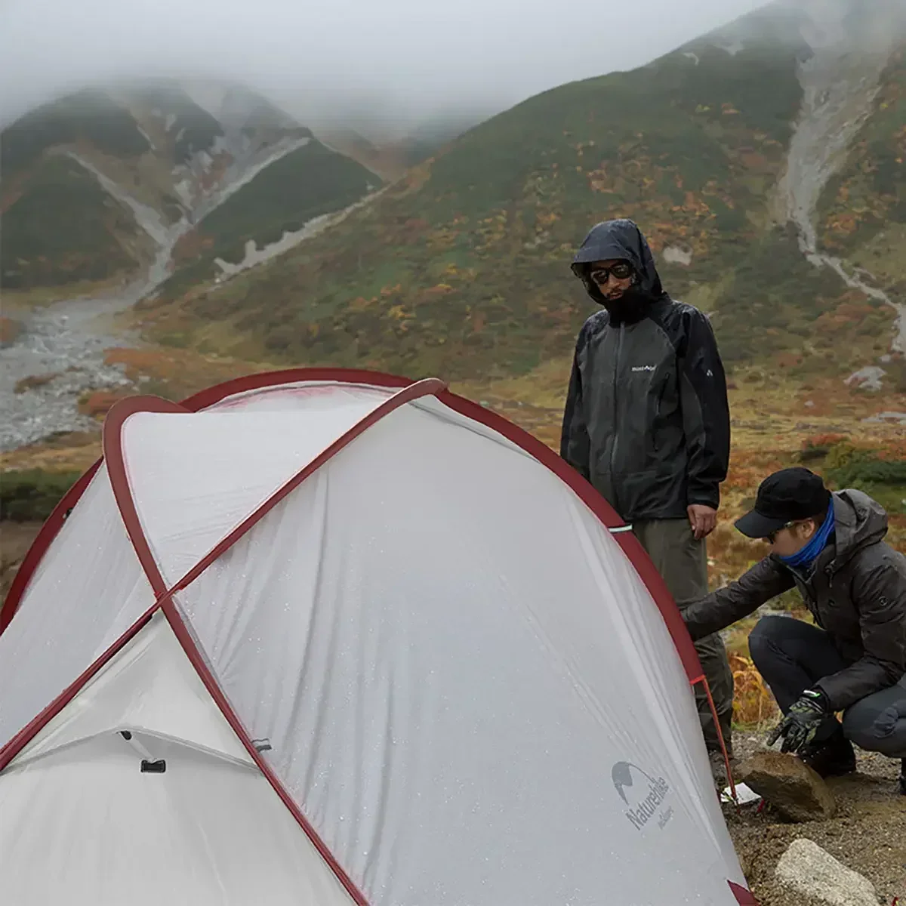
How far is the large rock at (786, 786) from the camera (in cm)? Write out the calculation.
Endpoints: (753, 754), (826, 819)
True size ~ 38.7 cm
Apparent size = sqrt((826 - 753)**2 + (819 - 754)**2) = 98 px
Focal length ~ 880 px
Depth = focal length * true size / apparent size = 880 * 38.7 / 98 = 347.5 cm
